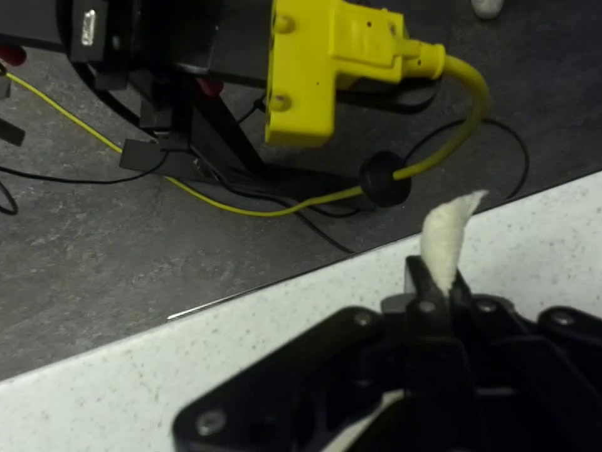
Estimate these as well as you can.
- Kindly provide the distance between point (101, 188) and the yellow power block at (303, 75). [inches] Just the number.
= 45.3
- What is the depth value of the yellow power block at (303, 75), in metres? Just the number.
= 0.232
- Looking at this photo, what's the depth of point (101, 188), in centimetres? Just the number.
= 125.9
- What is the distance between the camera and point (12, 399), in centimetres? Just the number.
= 24.1
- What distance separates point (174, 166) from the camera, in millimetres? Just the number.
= 1179
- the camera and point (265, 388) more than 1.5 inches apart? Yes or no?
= yes
